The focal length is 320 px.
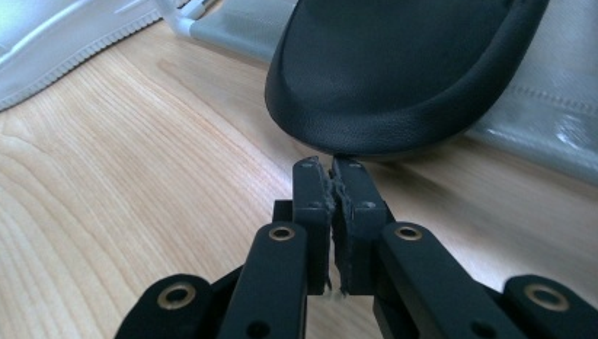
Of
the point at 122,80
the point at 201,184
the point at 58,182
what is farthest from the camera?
the point at 122,80

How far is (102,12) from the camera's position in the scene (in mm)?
225

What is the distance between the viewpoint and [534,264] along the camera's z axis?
9.9 centimetres

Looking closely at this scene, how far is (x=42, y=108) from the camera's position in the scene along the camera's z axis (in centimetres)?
23.1

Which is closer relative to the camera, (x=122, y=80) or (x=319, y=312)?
(x=319, y=312)

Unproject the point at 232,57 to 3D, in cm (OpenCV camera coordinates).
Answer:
(-4.1, -6.9, 19.5)

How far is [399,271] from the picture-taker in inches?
2.42

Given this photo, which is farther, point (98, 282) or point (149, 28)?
point (149, 28)

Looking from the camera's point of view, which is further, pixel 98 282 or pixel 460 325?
pixel 98 282

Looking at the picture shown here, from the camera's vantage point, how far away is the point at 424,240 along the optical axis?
69mm

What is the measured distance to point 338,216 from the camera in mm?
84

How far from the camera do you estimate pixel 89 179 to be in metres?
0.18

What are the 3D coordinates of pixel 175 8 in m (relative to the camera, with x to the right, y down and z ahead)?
(-0.084, -0.110, 0.214)

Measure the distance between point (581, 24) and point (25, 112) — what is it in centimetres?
34.0

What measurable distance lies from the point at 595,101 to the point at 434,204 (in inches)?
2.76

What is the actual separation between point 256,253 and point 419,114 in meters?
0.07

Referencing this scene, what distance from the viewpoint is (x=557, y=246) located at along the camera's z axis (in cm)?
9.9

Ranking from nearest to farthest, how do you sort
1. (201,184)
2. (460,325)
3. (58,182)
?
(460,325), (201,184), (58,182)

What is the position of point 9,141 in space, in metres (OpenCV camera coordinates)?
(-0.202, -0.019, 0.221)

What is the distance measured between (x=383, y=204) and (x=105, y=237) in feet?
0.46

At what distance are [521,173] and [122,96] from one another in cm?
22.4

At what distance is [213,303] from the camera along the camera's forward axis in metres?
0.06

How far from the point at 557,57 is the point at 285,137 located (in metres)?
0.12
